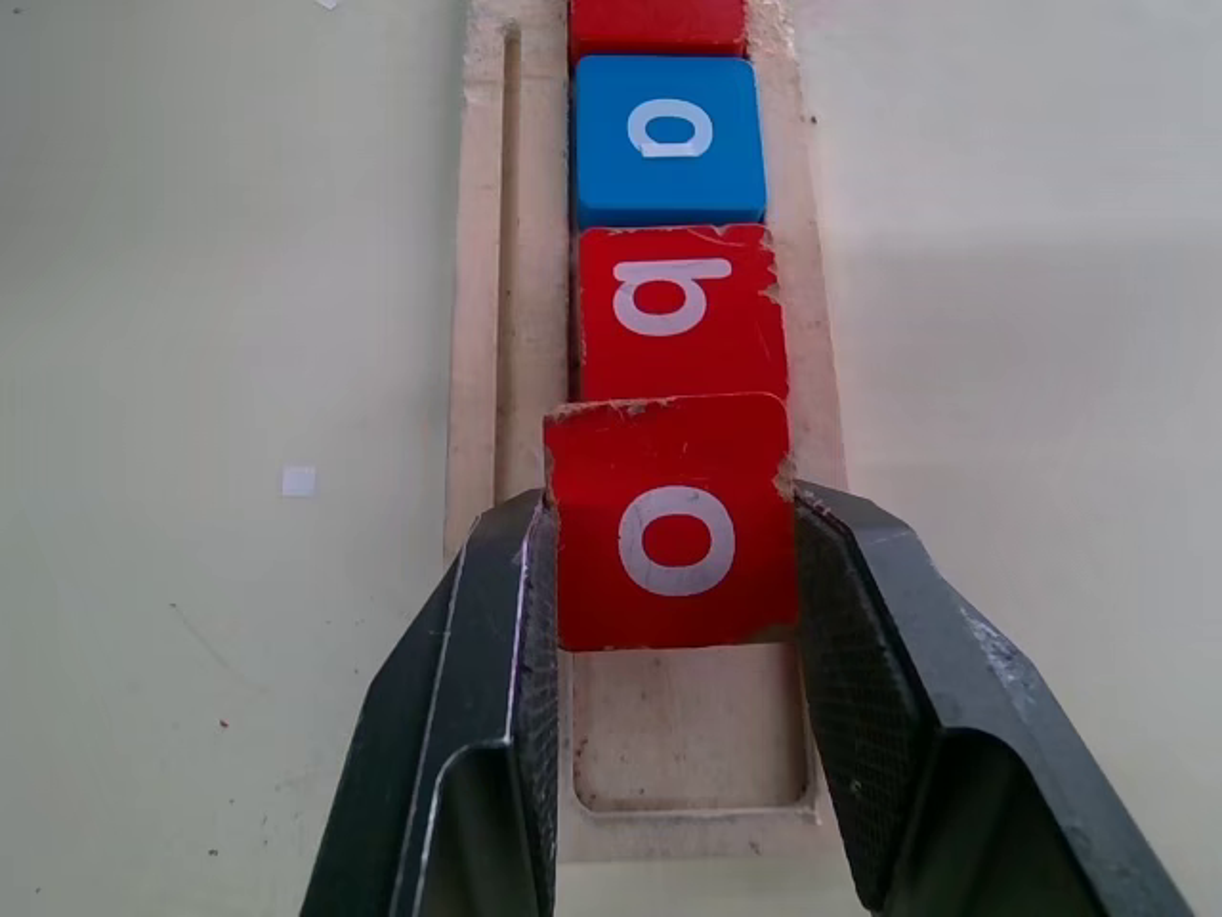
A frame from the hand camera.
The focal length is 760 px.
How far does the camera sit from the blue block located at [669, 163]? (in inches)
4.7
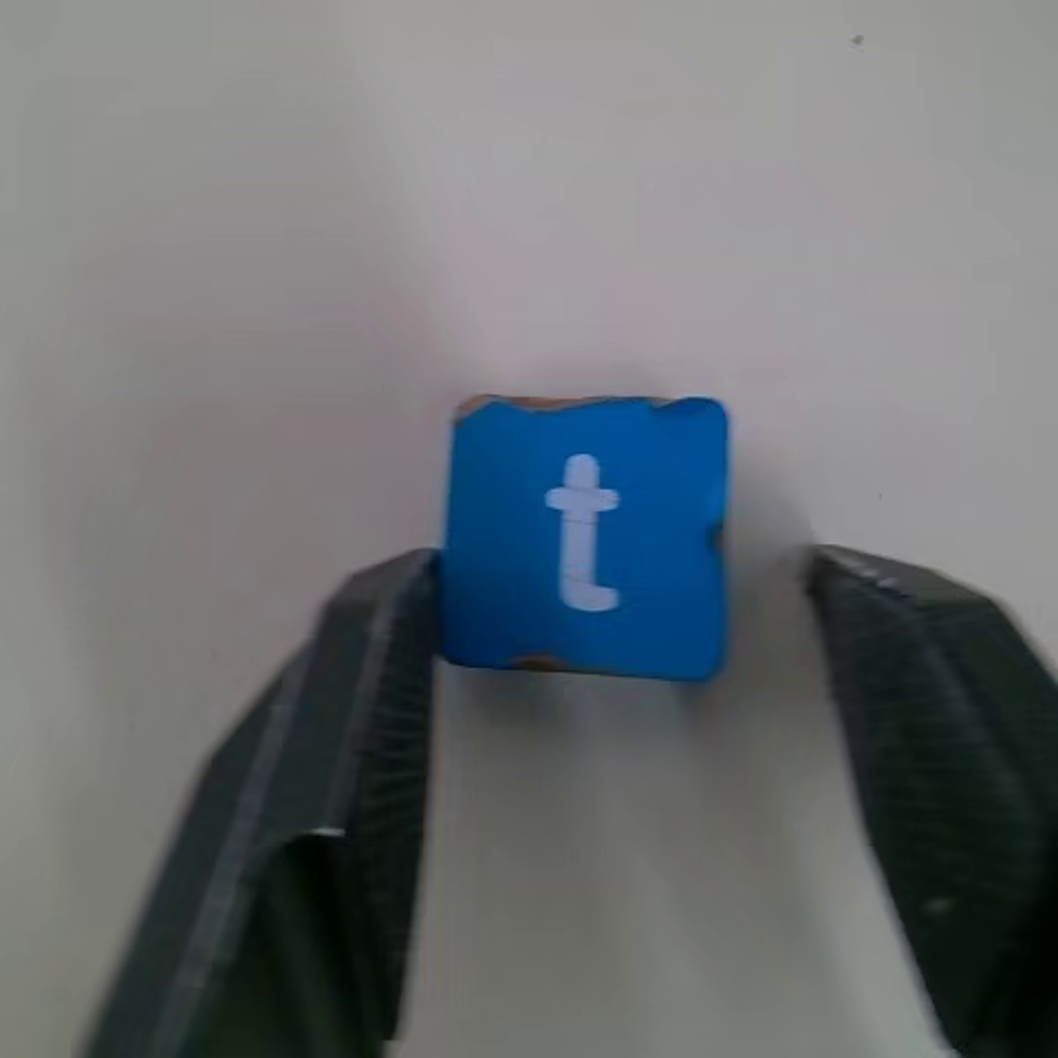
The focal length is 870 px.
How far does the camera sit from the blue block located at [585, 523]? (in inches)
3.8
